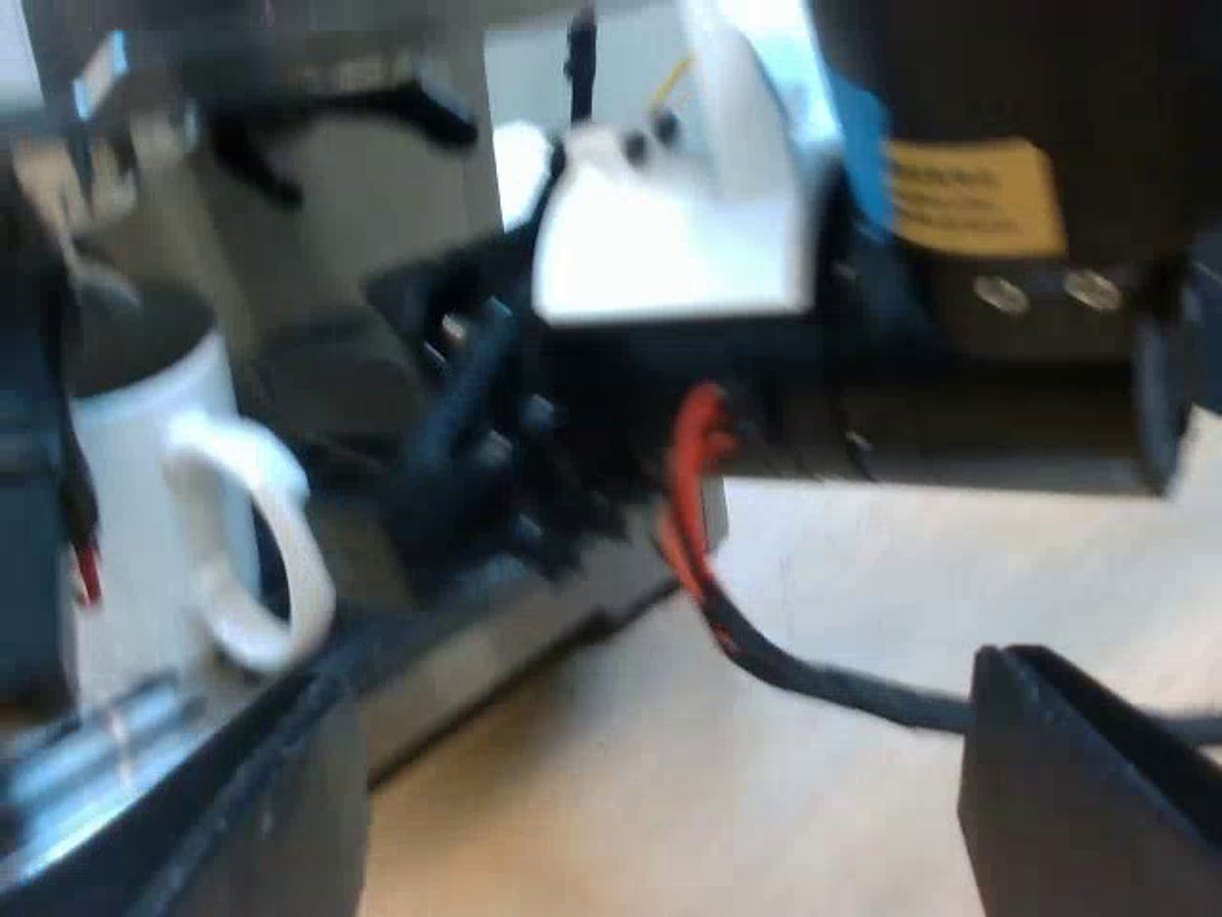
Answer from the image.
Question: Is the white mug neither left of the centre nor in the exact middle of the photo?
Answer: No

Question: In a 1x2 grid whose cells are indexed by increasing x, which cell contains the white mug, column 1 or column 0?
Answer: Column 0

